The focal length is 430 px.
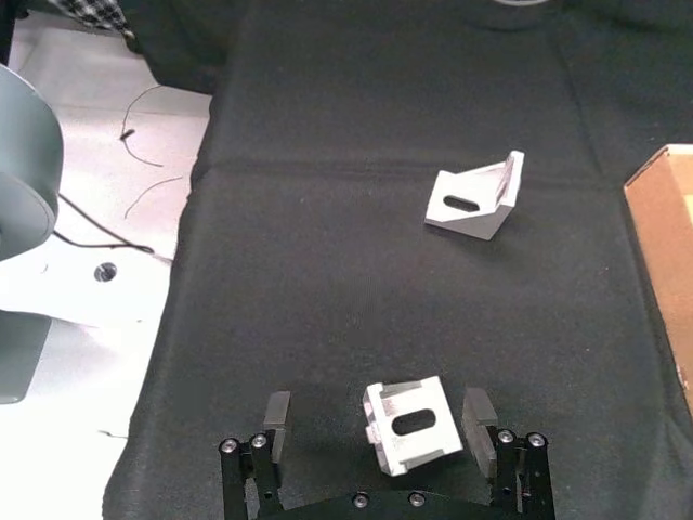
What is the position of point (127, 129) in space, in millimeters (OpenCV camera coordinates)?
(-574, -345, 1112)

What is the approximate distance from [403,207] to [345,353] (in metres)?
0.10

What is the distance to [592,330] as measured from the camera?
0.752 feet

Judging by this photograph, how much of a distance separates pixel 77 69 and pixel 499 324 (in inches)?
55.41

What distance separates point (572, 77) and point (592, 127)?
4.6 cm

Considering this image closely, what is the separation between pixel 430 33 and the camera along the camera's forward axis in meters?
0.32

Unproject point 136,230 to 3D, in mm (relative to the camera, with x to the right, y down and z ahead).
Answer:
(-488, -72, 992)

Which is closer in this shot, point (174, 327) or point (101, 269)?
point (174, 327)

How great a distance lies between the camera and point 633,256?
24.8 centimetres

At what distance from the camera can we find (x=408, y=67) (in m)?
0.30

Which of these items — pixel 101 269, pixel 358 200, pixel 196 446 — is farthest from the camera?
pixel 101 269

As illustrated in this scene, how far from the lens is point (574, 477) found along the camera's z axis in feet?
0.65

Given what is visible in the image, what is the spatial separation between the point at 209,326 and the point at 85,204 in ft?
3.25

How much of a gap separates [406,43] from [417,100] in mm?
55

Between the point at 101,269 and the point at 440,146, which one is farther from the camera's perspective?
the point at 101,269

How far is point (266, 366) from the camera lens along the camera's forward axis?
21.6 cm

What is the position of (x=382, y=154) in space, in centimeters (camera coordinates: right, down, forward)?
(2.4, -6.8, 27.3)

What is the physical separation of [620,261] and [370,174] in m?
0.16

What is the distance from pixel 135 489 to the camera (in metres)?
0.19

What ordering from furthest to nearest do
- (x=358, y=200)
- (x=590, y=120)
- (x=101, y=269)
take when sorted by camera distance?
(x=101, y=269) > (x=590, y=120) > (x=358, y=200)

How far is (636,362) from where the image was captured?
0.732 feet

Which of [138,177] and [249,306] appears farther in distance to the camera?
[138,177]

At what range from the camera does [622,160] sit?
0.910 ft
